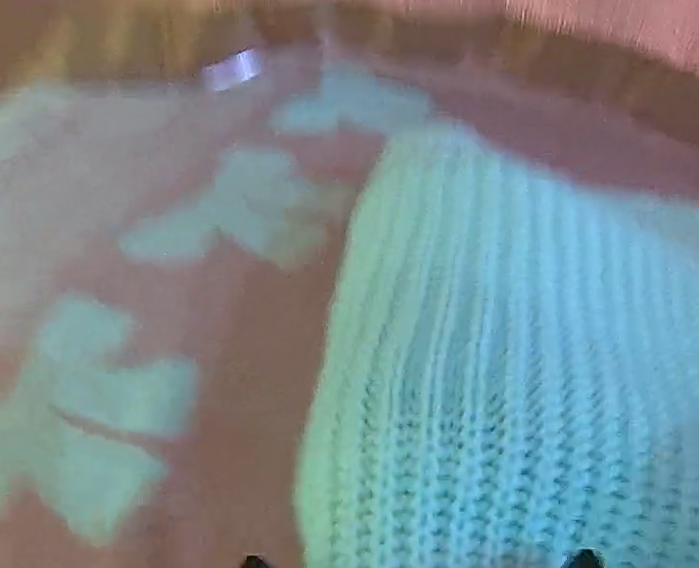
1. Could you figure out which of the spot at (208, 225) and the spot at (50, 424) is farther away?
The spot at (208, 225)
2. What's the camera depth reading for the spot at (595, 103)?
Approx. 42.6 cm
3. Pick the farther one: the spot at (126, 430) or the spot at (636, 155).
The spot at (636, 155)
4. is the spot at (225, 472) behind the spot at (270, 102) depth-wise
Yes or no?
No
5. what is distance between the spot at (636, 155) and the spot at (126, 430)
Approx. 38.0 cm
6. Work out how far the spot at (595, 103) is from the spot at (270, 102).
Approx. 24.0 cm
